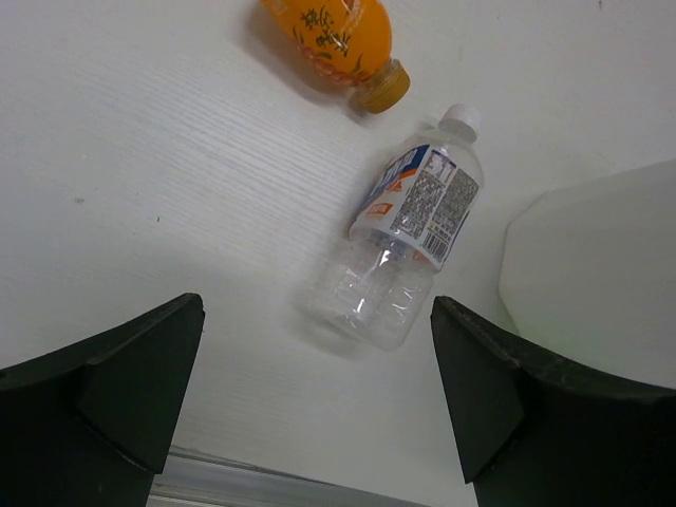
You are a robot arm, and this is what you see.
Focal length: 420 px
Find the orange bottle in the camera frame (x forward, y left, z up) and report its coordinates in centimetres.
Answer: 26.2, -0.9, 14.1
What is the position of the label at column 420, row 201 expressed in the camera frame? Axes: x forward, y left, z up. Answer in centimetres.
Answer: 27.9, -6.1, 3.8
